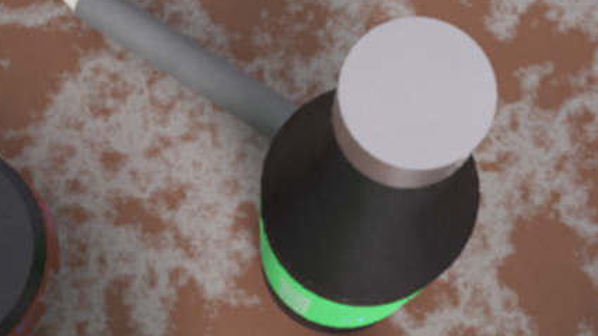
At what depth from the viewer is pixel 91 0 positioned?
17.17 inches

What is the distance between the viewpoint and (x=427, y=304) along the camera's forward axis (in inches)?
16.99

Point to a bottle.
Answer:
[377, 177]

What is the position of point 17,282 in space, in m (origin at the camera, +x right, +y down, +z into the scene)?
(-0.102, 0.041, 0.393)

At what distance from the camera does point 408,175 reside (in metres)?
0.21

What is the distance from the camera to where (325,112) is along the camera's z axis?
27.2 cm

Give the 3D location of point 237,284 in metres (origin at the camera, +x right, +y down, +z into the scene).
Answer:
(-0.024, 0.046, 0.431)

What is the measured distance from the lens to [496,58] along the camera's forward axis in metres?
0.45

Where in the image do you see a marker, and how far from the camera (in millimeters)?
(172, 52), 433 millimeters

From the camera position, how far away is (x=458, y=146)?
20.7cm

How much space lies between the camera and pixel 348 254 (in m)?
0.27

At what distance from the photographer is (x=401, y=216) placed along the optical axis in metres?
0.25
